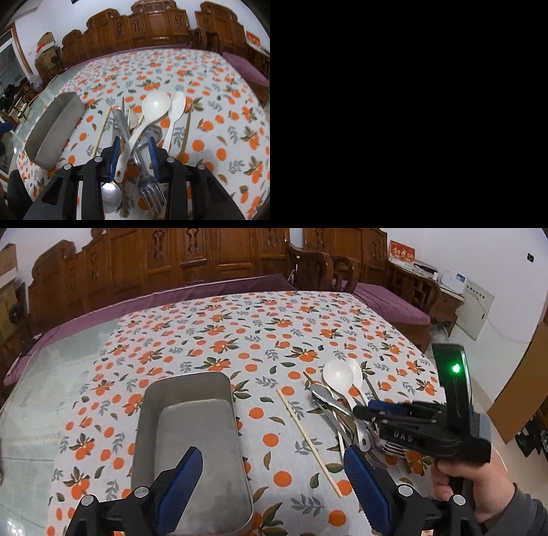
From the viewpoint of this photo, pixel column 108, row 201 is 105 millimeters away.
Measured from the camera, pixel column 114, row 83 is 314 millimeters away.
The distance from the camera to pixel column 151, row 58 is 404 millimeters.
The Euclidean distance from pixel column 193, row 111 to pixel column 140, row 31 measures 1193 millimeters.
